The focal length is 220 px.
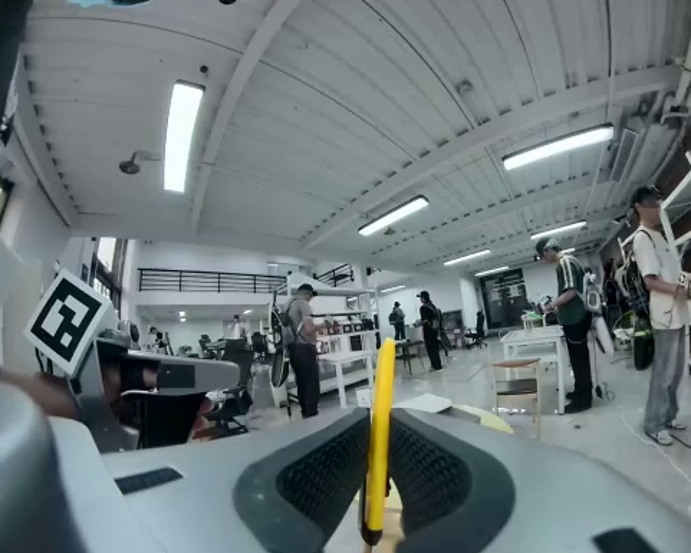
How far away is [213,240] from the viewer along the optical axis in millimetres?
3428

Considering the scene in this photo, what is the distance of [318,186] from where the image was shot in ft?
9.27

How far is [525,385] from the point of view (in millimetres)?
1262

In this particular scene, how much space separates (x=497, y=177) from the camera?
2568 mm

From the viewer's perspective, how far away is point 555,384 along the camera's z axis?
1806 millimetres

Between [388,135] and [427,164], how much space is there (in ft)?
1.84

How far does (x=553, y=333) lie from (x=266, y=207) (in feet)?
12.78

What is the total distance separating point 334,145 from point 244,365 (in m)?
2.58

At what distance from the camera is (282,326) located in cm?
248.1

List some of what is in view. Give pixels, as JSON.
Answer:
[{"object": "small yellow stick", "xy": [379, 418]}]

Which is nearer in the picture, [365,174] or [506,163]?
[506,163]

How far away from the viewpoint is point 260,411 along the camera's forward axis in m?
2.90

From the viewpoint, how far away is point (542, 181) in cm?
247.9

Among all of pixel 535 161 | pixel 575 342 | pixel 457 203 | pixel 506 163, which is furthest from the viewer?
pixel 457 203

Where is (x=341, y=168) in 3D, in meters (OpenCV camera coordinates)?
(-0.072, -1.303, 2.537)

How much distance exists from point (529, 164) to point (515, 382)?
110.79 inches

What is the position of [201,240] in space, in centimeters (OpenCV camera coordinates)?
(-235.5, -62.1, 331.5)

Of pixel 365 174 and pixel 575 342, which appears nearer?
pixel 575 342
